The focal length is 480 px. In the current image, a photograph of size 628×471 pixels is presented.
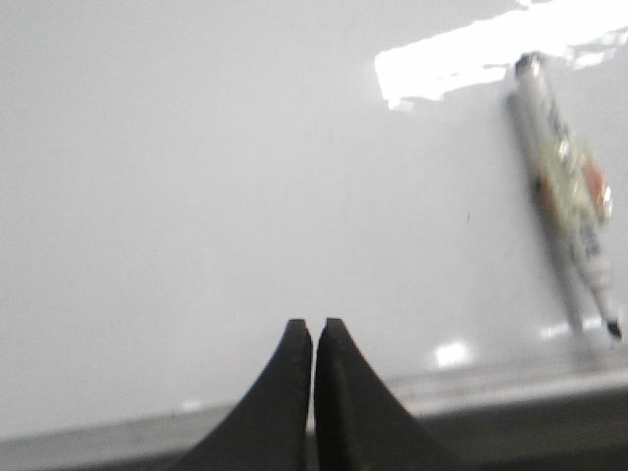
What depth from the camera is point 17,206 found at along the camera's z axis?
31.1 centimetres

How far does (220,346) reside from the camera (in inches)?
10.39

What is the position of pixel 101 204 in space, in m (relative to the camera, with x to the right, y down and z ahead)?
(-0.131, -0.007, 0.299)

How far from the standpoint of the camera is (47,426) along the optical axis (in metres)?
0.270

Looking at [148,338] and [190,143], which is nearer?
[148,338]

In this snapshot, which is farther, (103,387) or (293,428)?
(103,387)

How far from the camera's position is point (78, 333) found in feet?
0.922

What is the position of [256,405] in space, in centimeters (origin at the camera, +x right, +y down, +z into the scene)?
(-0.9, 3.0, 7.6)

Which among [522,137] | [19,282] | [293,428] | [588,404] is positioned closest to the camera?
[293,428]

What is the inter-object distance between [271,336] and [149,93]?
173mm

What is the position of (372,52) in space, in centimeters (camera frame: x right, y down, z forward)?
(3.5, -9.8, 29.0)

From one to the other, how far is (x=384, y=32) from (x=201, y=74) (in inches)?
4.58

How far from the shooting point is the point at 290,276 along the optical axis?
266mm

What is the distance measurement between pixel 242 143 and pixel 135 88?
85 millimetres

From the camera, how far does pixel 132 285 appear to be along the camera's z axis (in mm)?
282

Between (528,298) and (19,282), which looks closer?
(528,298)

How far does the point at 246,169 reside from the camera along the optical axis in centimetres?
28.7

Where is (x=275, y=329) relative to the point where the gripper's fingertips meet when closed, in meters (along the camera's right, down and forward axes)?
(-0.021, 0.028, 0.144)

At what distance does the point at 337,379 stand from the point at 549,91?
0.218 meters

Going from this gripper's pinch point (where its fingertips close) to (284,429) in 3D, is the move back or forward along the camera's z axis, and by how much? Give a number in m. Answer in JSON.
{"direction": "back", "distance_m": 0.047}

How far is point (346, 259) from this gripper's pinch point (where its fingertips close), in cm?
14.7

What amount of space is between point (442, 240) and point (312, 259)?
0.070 m

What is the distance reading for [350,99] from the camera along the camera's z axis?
0.285m

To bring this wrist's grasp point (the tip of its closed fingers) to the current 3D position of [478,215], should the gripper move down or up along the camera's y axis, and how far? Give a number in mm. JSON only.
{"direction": "up", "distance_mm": 33}

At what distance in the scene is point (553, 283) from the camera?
24.0 cm

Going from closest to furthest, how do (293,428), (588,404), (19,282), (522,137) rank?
(293,428) → (588,404) → (522,137) → (19,282)

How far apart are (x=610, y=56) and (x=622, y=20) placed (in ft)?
0.077
